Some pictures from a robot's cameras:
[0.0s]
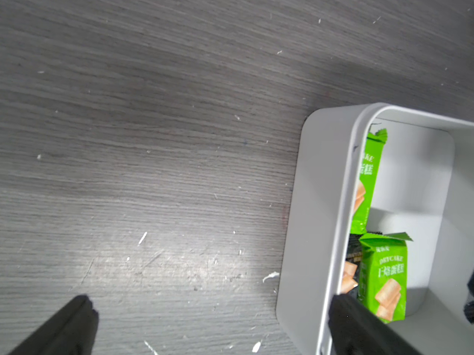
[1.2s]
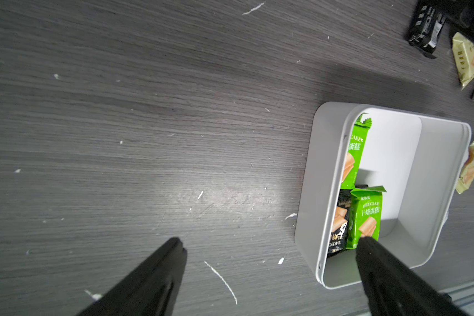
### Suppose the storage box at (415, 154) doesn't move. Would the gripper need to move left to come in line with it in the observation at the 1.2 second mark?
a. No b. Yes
a

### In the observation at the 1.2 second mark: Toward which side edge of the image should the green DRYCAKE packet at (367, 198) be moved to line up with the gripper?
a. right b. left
b

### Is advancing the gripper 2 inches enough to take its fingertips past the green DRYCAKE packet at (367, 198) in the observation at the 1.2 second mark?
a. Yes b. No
b

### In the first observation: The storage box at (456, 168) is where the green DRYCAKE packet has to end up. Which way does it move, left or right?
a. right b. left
a

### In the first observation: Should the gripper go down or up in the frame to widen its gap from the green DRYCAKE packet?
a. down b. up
a

